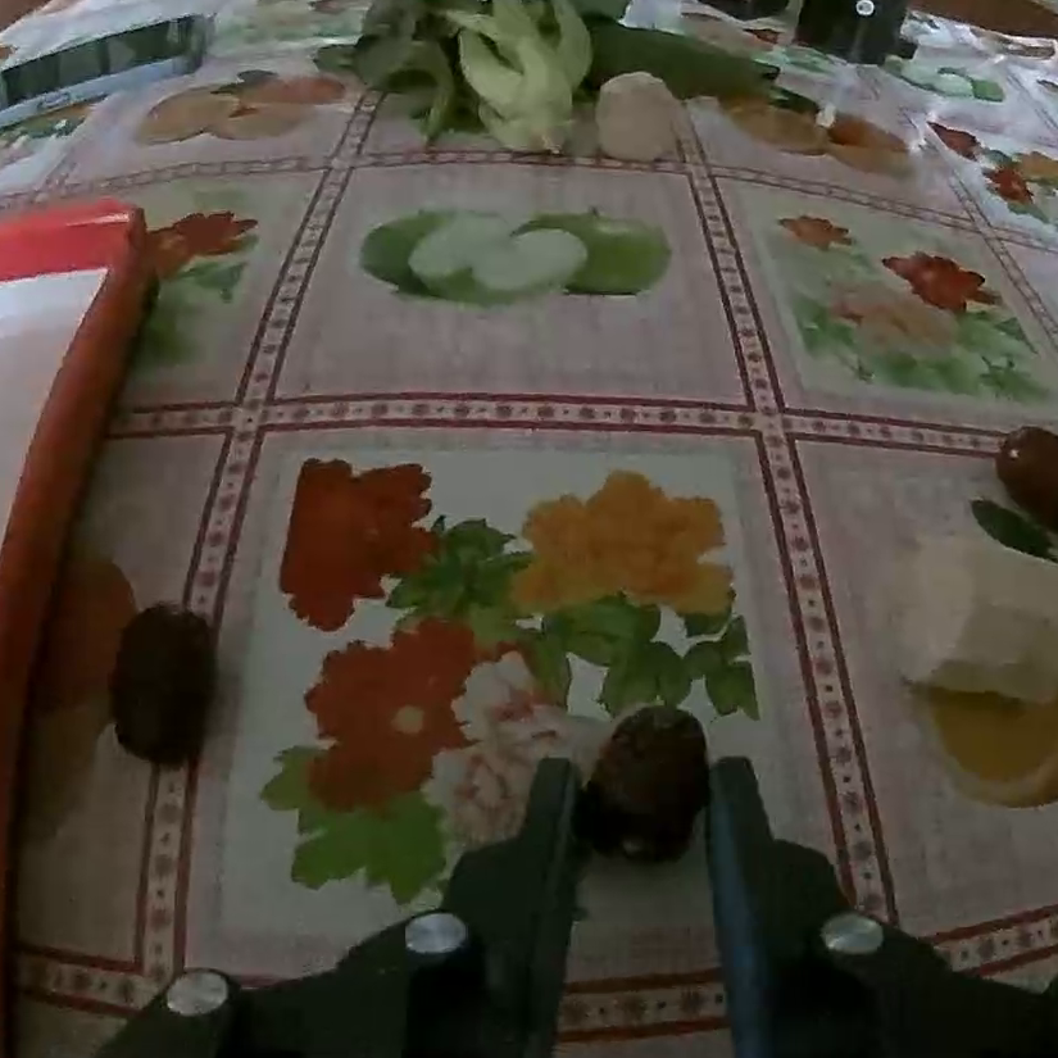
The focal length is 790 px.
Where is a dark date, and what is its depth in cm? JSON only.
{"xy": [649, 782], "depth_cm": 11.6}
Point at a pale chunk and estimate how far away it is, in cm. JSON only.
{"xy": [999, 626], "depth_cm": 13.7}
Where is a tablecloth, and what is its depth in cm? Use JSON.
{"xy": [525, 363], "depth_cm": 18.1}
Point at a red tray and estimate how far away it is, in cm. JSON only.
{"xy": [50, 517], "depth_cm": 11.6}
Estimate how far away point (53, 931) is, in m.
0.096
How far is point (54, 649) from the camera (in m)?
0.123
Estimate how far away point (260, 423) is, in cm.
16.0
